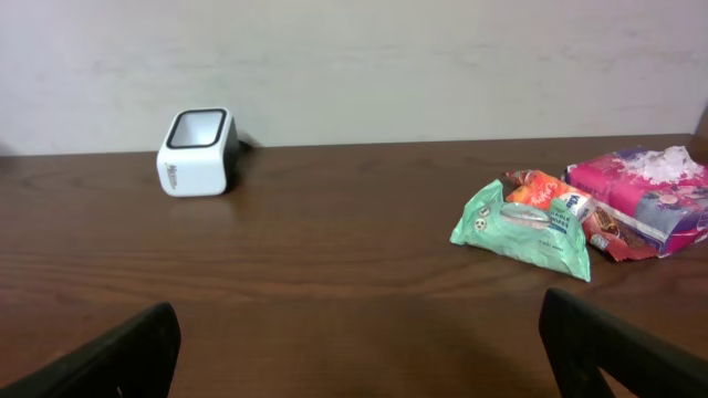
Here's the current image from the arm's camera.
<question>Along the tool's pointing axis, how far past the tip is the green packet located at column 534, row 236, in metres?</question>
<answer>0.216 metres</answer>
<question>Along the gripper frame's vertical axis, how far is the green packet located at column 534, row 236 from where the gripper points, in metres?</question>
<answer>down by 0.099 metres</answer>
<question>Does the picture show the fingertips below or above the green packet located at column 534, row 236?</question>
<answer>below</answer>
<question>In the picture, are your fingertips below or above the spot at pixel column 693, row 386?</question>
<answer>above</answer>
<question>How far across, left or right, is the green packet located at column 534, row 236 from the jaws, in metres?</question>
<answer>right by 0.169 metres</answer>
